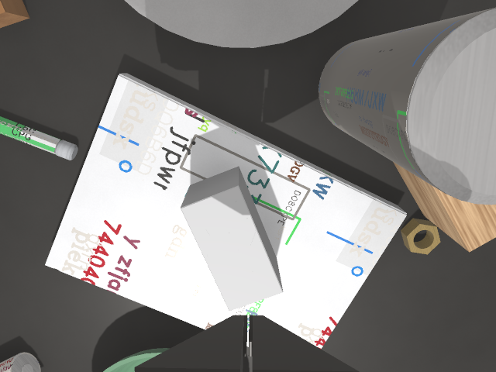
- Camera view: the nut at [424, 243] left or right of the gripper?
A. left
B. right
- B
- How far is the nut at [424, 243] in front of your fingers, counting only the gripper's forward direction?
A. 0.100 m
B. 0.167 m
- A
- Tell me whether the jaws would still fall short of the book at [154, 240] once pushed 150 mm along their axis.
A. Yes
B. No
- B
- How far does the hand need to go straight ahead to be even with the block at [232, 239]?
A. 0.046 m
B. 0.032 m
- A
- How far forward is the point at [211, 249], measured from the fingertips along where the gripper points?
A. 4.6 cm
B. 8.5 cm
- A
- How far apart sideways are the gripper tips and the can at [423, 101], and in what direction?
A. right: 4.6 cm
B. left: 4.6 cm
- A
